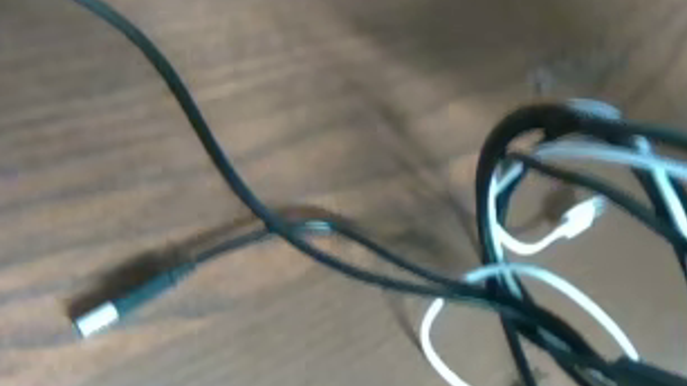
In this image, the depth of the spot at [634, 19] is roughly 44.3cm.
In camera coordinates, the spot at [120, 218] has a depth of 26.9cm.
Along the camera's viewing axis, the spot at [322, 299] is 29.8cm out.
